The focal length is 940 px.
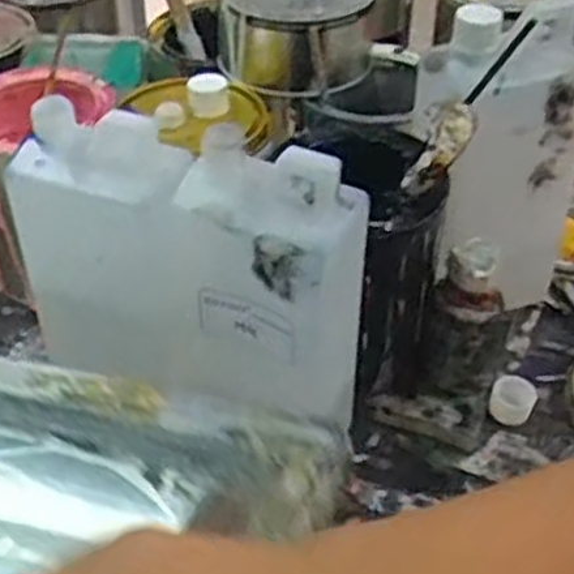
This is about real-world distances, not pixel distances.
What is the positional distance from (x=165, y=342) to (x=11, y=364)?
0.299 feet

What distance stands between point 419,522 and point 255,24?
0.387 meters

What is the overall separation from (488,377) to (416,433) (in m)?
0.067

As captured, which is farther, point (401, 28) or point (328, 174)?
point (401, 28)

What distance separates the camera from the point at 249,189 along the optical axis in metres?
0.483

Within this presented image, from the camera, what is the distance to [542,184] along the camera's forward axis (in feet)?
2.044

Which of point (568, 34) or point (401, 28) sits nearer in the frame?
point (568, 34)

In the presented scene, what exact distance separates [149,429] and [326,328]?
0.361 feet

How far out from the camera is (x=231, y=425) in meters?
0.474

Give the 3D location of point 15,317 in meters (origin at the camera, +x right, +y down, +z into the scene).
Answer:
(-0.207, 0.023, 0.705)

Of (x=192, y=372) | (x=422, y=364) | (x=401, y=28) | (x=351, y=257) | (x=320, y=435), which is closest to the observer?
(x=320, y=435)

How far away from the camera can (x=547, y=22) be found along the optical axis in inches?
22.88

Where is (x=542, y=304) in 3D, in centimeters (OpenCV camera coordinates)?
(18.7, 1.3, 71.0)

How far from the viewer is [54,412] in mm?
523

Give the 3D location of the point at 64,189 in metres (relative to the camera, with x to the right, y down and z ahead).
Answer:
(-0.120, -0.053, 0.502)

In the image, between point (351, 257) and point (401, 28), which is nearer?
point (351, 257)

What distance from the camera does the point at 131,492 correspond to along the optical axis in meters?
0.500

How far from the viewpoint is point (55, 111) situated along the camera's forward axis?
50.5cm

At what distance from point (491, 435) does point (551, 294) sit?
0.152 m

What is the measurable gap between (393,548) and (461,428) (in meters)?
0.300

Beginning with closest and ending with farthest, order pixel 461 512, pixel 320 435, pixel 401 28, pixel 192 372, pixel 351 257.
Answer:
pixel 461 512 < pixel 320 435 < pixel 351 257 < pixel 192 372 < pixel 401 28

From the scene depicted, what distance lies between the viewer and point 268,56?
24.96 inches

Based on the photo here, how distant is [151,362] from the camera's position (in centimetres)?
58.1
